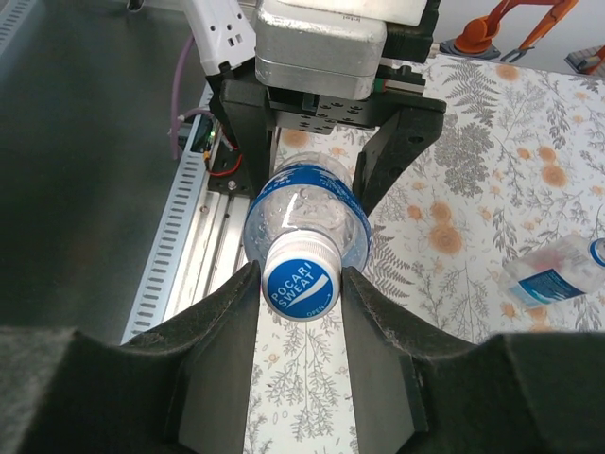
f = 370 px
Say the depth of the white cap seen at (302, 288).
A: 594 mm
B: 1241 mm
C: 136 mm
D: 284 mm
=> C: 136 mm
